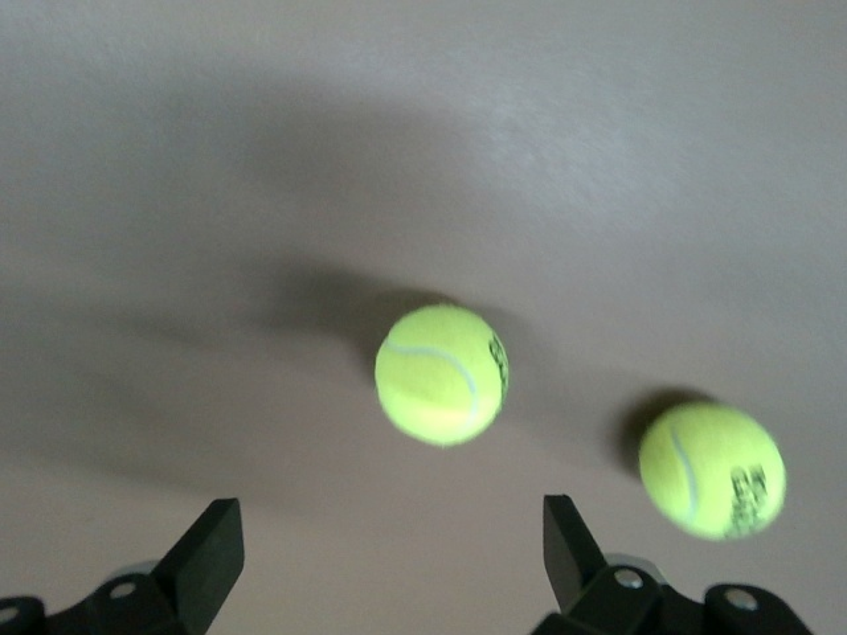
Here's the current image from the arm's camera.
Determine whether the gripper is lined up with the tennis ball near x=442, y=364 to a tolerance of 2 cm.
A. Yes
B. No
B
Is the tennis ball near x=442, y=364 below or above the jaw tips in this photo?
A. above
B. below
A
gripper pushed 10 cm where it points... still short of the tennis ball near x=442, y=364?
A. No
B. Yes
A
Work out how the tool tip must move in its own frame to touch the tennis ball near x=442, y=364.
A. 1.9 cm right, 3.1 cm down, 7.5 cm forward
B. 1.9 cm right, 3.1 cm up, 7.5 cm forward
B
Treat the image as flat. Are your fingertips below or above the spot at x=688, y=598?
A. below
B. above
B
